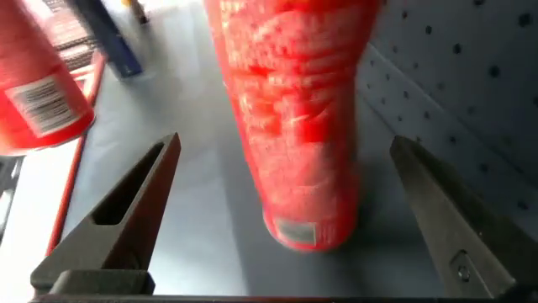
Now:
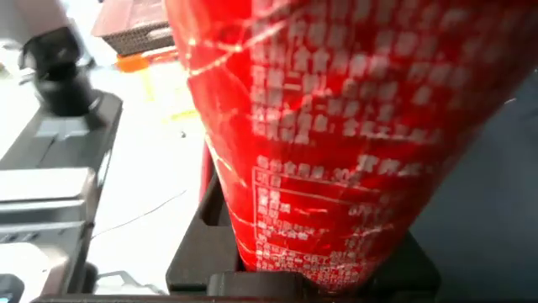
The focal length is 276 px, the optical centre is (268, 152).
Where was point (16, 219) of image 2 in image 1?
out of view
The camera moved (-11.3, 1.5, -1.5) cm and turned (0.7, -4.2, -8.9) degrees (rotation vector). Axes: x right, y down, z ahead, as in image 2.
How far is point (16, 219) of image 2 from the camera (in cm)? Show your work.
In image 1: out of view, so can't triangulate
Depth by eye ≈ 37.2 cm
